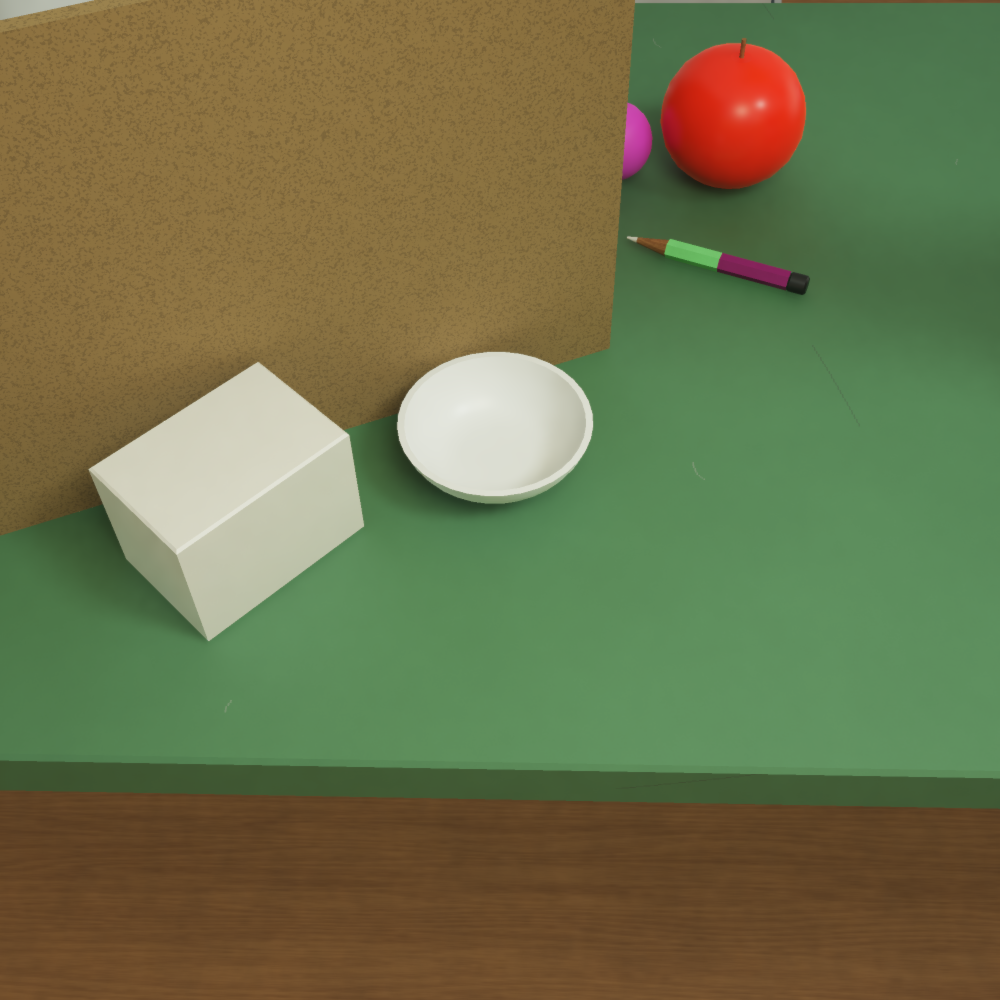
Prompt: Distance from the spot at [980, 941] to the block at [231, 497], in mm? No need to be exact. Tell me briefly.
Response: I get 1099mm.

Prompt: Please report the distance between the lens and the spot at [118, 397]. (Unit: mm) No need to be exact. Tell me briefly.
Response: 507mm from the camera.

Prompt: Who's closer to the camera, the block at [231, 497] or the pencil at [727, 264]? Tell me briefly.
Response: The block is closer to the camera.

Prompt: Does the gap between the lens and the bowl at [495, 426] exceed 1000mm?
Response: nope

